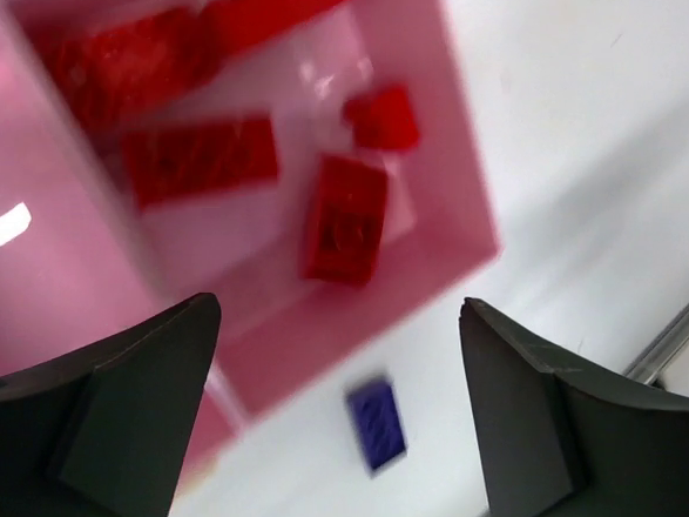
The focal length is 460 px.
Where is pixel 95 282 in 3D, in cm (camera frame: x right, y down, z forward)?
(-11.3, 1.1, 20.9)

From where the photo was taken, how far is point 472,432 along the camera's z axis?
1.229ft

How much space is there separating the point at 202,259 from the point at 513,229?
22.5cm

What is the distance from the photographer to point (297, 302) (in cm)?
26.1

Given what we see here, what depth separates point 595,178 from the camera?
0.371m

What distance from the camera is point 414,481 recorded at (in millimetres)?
355

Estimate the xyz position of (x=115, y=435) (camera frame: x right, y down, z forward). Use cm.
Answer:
(-4.4, 3.4, 8.9)

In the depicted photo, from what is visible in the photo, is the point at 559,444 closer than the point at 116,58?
Yes

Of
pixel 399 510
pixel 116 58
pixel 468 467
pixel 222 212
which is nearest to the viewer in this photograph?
pixel 116 58

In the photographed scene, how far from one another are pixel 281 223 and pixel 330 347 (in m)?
0.072

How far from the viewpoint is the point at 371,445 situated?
31.2cm

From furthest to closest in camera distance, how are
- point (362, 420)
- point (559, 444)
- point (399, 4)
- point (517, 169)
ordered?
point (517, 169)
point (362, 420)
point (399, 4)
point (559, 444)

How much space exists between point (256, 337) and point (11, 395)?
178 millimetres

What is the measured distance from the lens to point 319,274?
0.709 ft

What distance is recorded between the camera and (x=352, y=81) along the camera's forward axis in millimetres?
245

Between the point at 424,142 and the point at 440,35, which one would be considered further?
the point at 424,142

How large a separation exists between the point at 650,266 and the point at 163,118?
462 mm

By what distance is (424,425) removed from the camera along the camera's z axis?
344 millimetres

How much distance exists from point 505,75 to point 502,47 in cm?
1.7

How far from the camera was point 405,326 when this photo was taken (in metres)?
0.310

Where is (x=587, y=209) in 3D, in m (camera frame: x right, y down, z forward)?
(0.201, -0.040, 0.376)

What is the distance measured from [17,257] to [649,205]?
482mm

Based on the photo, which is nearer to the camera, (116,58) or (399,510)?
(116,58)
